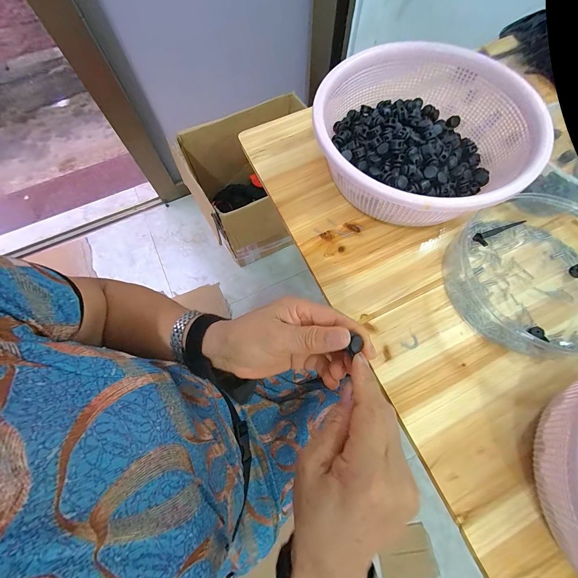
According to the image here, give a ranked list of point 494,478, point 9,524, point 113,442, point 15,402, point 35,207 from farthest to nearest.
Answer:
point 35,207 → point 494,478 → point 113,442 → point 15,402 → point 9,524

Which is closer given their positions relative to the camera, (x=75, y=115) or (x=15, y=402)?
(x=15, y=402)

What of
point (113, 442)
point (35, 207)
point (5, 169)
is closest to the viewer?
point (113, 442)

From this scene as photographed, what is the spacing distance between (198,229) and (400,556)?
4.816ft

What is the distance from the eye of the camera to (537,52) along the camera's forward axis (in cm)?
49.7

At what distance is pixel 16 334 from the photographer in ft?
0.58

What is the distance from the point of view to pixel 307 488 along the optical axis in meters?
0.17

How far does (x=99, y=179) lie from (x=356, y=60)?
1.49 m

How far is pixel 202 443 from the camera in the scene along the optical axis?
280 mm

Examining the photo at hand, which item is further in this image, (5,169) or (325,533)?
(5,169)

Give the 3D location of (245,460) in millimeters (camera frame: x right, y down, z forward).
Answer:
(-61, 244, 389)

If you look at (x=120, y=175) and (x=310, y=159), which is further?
(x=120, y=175)

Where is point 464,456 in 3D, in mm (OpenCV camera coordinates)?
(187, 178, 292)

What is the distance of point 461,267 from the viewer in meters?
0.37

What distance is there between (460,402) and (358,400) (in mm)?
203

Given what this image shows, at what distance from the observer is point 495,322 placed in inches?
13.23

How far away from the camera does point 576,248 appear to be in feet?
1.25

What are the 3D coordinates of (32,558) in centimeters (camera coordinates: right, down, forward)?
(-12.0, 12.6, 12.8)

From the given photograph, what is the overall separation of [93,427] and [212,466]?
0.16 m

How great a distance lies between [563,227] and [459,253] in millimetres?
166

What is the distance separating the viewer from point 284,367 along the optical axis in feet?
0.84

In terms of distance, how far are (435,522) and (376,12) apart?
189.0 cm

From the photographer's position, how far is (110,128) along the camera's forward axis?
162.3 centimetres
